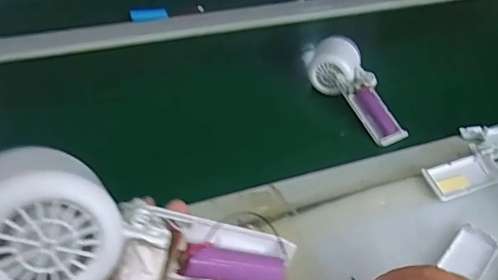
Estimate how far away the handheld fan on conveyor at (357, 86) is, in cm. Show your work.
Opposite edges: (321, 40), (385, 147)
Physical size ≈ 15.3 cm
Size in pixels = √((385 − 321)² + (147 − 40)²) = 125 px
Focal length ≈ 490 px
Depth = focal length × physical size ÷ size in pixels = 490 × 15.3 ÷ 125 = 60.0 cm
